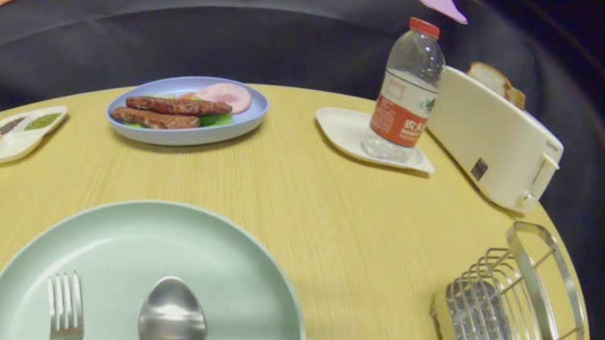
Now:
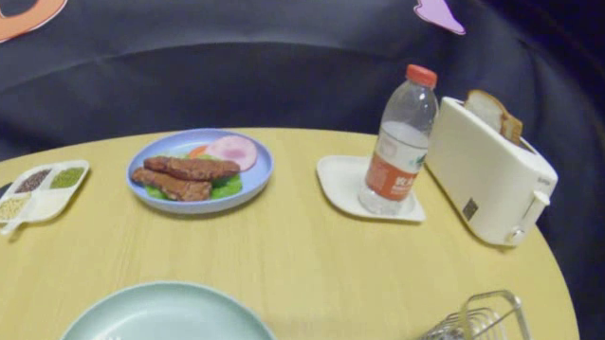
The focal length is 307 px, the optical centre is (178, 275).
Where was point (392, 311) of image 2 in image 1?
[410, 255]
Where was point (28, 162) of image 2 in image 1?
[6, 114]
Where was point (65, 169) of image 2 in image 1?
[42, 115]
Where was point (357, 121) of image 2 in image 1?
[357, 88]
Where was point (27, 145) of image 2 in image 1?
[9, 102]
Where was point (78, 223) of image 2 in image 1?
[47, 159]
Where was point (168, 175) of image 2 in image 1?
[151, 111]
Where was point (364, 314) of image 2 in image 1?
[381, 256]
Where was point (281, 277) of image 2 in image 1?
[280, 208]
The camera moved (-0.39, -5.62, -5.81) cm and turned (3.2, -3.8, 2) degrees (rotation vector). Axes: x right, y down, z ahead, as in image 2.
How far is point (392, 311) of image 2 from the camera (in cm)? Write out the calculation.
In image 1: (410, 255)
Lens distortion: too large to triangulate
Depth by eye ≈ 24.8 cm
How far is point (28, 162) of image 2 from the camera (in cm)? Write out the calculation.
In image 1: (6, 114)
Lens distortion: too large to triangulate
Depth by eye ≈ 58.0 cm
